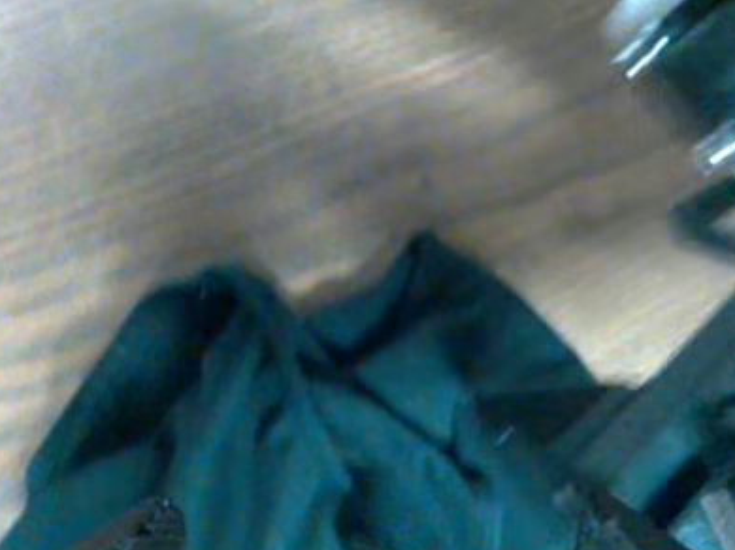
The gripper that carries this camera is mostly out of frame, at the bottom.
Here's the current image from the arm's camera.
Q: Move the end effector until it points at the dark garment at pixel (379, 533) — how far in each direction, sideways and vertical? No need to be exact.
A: Right: 0 cm; down: 10 cm
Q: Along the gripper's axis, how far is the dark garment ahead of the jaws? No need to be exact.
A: 9 cm
